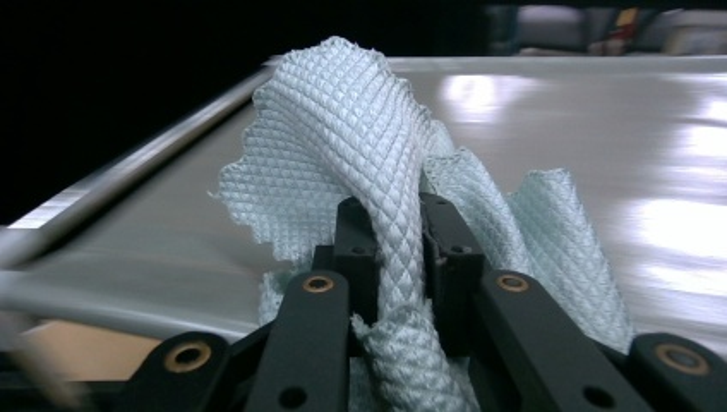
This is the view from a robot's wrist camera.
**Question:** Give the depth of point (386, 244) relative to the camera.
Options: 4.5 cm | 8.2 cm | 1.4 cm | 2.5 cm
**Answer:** 8.2 cm

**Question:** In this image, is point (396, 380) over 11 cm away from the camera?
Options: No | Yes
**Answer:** No

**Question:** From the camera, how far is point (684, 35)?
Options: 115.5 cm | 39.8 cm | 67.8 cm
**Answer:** 115.5 cm

